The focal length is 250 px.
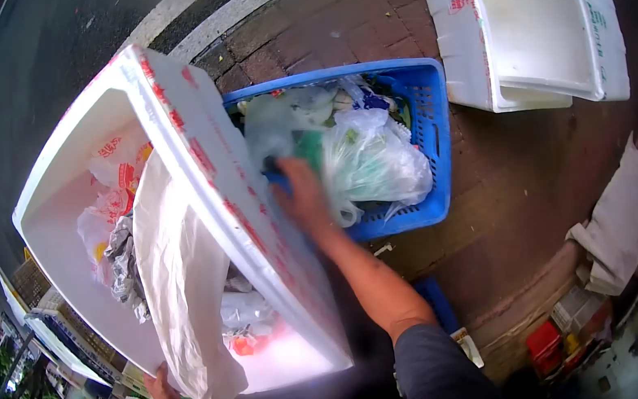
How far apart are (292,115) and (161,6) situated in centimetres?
84.8

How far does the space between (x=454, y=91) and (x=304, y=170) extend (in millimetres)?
675

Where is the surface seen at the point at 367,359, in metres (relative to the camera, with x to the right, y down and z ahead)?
(0.113, 0.372, 0.486)

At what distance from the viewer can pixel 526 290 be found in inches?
46.74

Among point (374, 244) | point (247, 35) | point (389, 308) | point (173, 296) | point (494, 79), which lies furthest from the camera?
point (374, 244)

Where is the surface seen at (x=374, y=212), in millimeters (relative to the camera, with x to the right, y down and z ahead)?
(153, 36, 679)

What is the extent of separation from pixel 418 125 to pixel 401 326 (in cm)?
53.5

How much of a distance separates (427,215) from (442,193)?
0.070 meters

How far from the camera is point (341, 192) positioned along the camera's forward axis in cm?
58.1

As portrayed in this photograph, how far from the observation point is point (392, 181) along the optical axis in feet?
1.935

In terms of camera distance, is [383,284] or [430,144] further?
[430,144]

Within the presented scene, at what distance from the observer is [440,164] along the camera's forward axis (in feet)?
1.894

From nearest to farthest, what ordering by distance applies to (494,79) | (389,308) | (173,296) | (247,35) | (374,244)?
(173,296) < (389,308) < (494,79) < (247,35) < (374,244)

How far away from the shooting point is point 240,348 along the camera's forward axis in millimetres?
462

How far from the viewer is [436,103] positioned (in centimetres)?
49.8

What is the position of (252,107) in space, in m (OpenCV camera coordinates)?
(-0.173, -0.237, 0.600)

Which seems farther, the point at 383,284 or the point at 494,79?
the point at 494,79

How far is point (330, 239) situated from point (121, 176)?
14.45 inches

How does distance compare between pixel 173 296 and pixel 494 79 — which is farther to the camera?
pixel 494 79

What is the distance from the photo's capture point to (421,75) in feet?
1.818

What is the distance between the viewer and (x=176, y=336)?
17.3cm

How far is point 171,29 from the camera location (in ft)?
2.379

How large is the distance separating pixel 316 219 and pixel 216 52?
72.5cm
